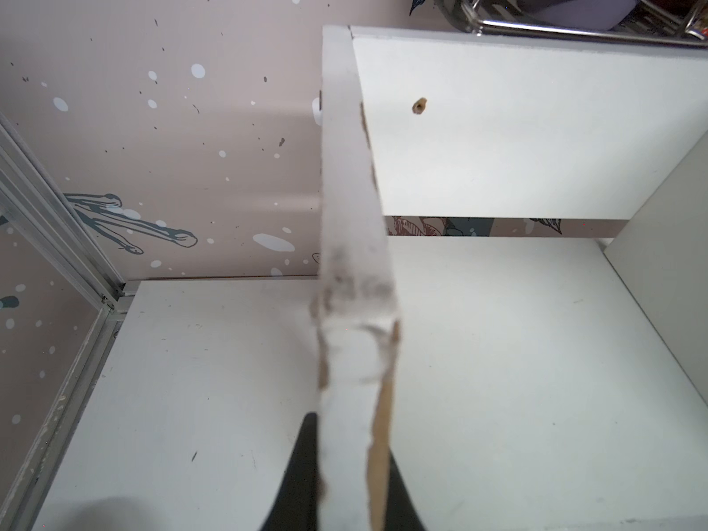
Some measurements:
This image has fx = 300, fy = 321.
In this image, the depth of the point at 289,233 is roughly 18.0 in.
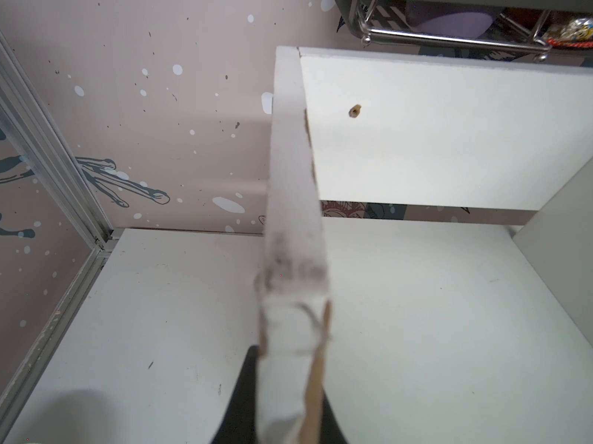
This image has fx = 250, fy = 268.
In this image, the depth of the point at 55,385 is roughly 12.2 in.
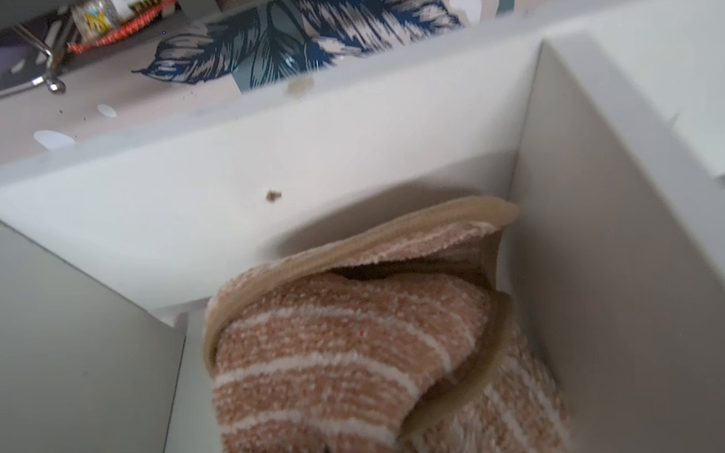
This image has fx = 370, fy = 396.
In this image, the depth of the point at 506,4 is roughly 14.9 in.
